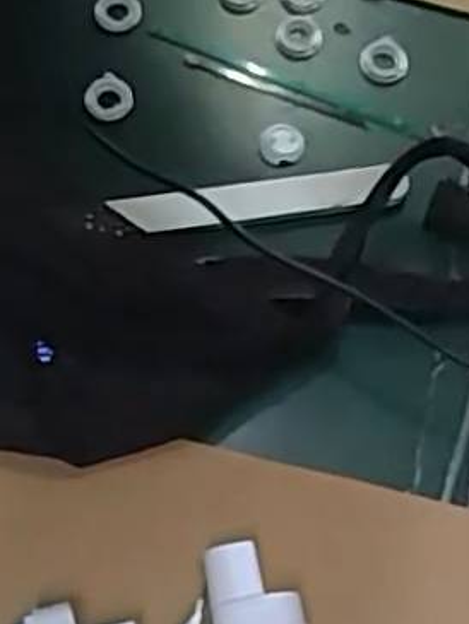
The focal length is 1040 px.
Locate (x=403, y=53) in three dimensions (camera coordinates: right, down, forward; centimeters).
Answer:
(8.4, -13.0, 53.2)

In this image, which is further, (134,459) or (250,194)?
(250,194)

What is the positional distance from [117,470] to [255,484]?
6.0 cm

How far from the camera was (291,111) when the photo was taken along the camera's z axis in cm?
52.0

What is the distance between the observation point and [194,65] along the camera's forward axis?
528mm

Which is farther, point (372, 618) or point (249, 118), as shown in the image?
point (249, 118)

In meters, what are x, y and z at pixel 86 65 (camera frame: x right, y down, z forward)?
(-0.075, -0.125, 0.527)

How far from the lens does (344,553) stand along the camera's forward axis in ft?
1.45

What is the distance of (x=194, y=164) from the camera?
51.4 centimetres

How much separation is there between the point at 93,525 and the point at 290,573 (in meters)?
0.09

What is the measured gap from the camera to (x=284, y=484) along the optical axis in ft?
1.47

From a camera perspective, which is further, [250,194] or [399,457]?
[250,194]

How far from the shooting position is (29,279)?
1.479 feet

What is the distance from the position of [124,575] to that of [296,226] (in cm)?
17.1

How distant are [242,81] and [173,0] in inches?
2.35

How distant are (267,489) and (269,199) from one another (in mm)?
144

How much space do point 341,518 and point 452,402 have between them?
0.07m

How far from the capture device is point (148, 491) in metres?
0.44

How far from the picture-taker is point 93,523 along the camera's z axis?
16.80 inches

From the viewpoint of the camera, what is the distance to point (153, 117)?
20.44 inches

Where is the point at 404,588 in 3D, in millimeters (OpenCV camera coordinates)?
(71, 116, 439)
